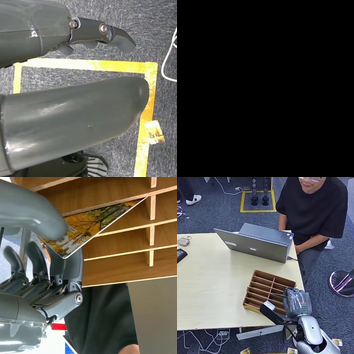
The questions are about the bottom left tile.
<question>Point x=149, y=345 or point x=164, y=221, farther from camera?</question>
<answer>Looking at point x=149, y=345 and point x=164, y=221, the one further back is point x=149, y=345.</answer>
<question>Tell me how far it is between point x=78, y=213 and point x=149, y=345. Round it.</question>
<answer>A string stretched from point x=78, y=213 to point x=149, y=345 would measure 0.19 m.</answer>
<question>distance camera point x=78, y=213
Round it.</question>
<answer>The distance from the camera to point x=78, y=213 is 0.14 m.</answer>
<question>Distance from point x=120, y=221 to point x=91, y=209? Round it.</question>
<answer>The 3D distance between point x=91, y=209 and point x=120, y=221 comes to 0.03 m.</answer>
<question>I need to know if point x=120, y=221 is closer than 0.07 m to the camera. Reply YES or NO.</question>
<answer>NO</answer>
